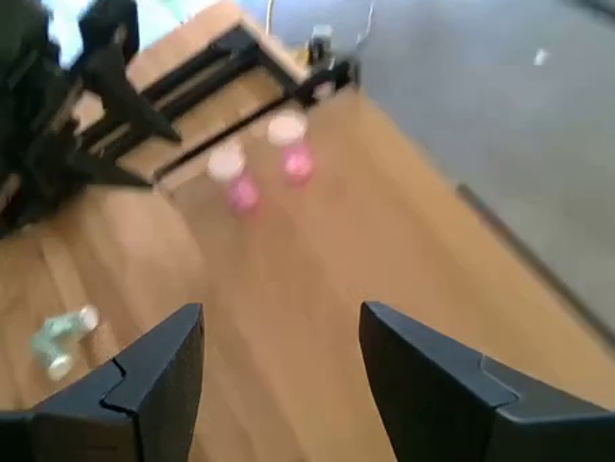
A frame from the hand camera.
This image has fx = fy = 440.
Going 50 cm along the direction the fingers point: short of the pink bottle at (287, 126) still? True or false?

false

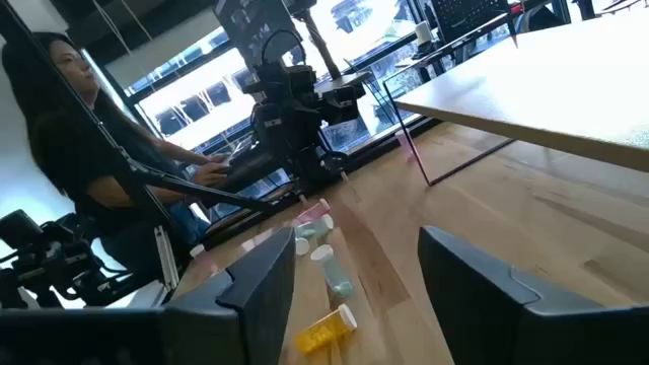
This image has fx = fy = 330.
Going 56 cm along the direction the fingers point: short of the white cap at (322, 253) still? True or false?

false

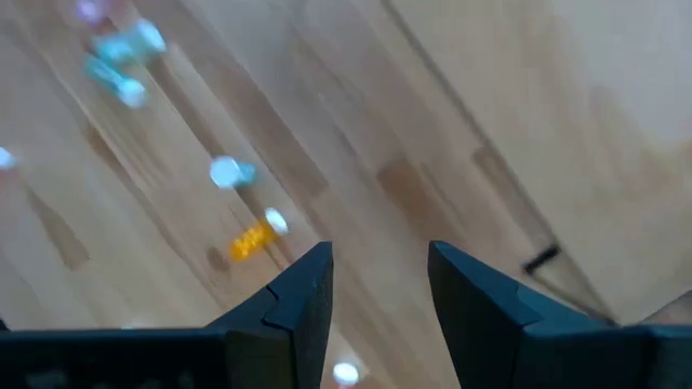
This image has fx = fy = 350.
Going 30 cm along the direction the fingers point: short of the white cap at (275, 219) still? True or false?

false

